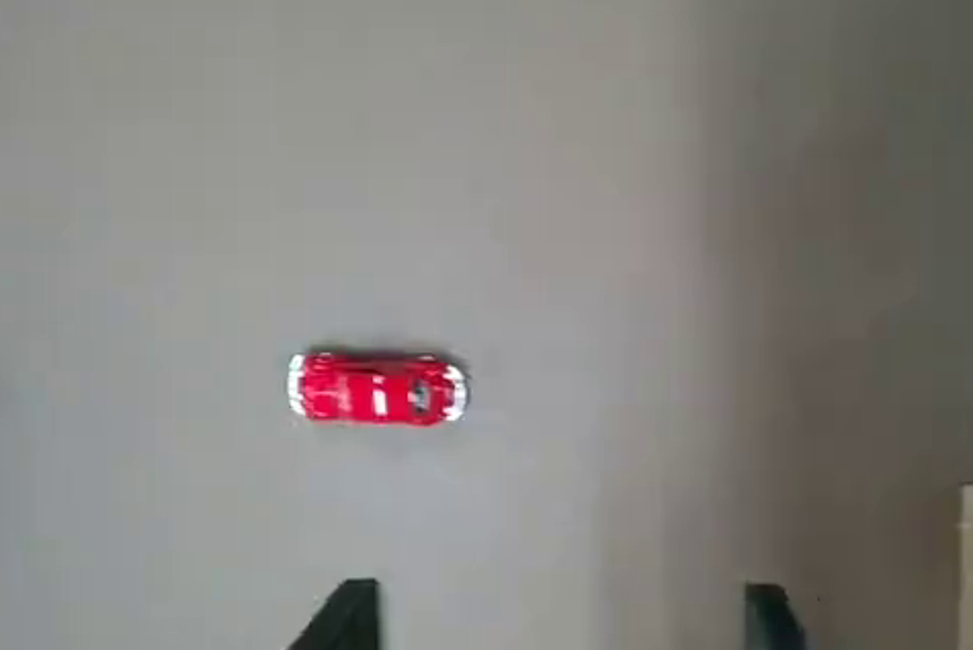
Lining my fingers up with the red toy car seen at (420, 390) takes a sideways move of 12.4 cm to the left.
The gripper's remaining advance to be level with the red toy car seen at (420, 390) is 37.7 cm.
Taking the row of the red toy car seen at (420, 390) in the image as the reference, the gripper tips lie below it.
